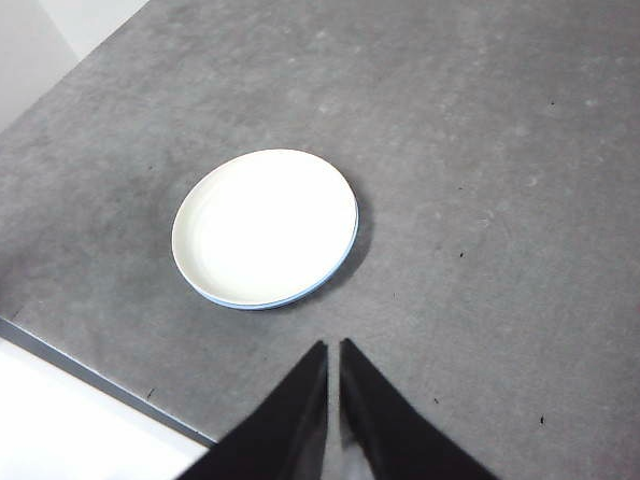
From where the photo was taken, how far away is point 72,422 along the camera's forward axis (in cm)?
47.3

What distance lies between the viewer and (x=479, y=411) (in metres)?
0.393

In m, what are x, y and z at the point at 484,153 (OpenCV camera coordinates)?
(0.186, -0.098, 0.546)

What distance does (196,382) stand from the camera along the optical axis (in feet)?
1.532

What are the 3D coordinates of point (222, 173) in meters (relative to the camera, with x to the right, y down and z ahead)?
(-0.119, -0.080, 0.591)

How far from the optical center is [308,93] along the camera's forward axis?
683mm

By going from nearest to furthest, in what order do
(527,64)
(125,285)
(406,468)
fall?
(406,468) → (125,285) → (527,64)

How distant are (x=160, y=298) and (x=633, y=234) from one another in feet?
1.575

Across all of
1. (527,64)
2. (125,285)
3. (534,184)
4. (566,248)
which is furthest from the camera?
(527,64)

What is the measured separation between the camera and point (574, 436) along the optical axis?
1.203 feet

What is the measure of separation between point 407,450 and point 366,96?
24.50 inches

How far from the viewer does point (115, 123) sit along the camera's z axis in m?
0.746

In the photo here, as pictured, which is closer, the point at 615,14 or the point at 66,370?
the point at 66,370

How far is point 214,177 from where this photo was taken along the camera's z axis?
1.931ft

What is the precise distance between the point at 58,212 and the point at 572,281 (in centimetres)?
62.0

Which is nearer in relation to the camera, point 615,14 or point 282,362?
point 282,362

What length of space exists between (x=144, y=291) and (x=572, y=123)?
20.31 inches

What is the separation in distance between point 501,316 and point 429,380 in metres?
0.088

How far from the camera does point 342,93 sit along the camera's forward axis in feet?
2.186

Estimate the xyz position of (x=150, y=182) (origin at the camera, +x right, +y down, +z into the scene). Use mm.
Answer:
(-225, -76, 651)

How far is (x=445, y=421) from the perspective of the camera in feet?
1.295

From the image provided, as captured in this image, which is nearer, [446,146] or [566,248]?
[566,248]

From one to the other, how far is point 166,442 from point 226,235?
22.0 centimetres
